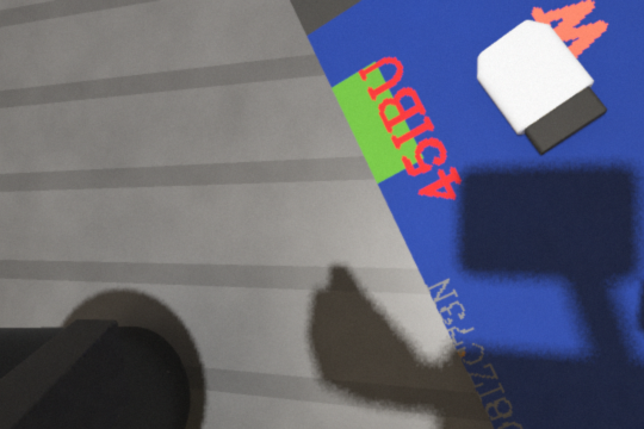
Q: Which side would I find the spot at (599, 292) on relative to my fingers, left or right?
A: right
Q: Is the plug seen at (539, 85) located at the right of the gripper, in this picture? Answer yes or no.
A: yes
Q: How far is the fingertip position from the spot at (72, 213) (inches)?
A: 8.9 inches
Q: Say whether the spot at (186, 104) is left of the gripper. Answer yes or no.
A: yes
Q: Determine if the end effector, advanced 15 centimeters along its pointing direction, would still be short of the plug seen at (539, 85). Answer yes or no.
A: no
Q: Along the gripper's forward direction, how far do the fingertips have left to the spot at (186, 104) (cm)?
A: 16.0 centimeters
